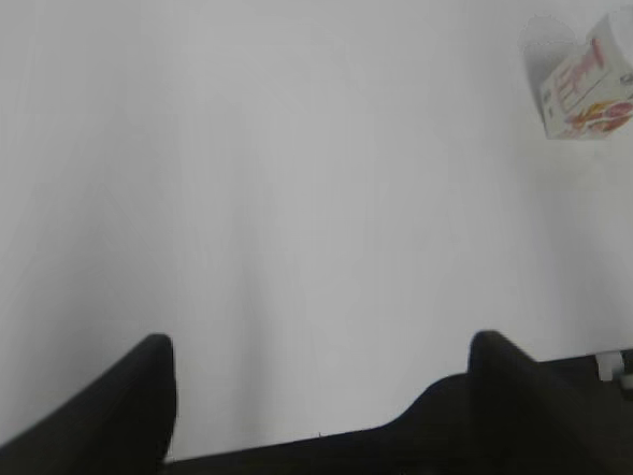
Looking at this photo, is the spot at pixel <372, 180> or the spot at pixel <156, 331> farther from where the picture was taken? -> The spot at pixel <372, 180> is farther.
Looking at this photo, is the spot at pixel <440, 342> or the spot at pixel <542, 150> farther from where the picture was taken? -> The spot at pixel <542, 150> is farther.
Looking at this photo, is the spot at pixel <55, 290> or the spot at pixel <503, 199> farther from where the picture was taken? -> The spot at pixel <503, 199> is farther.
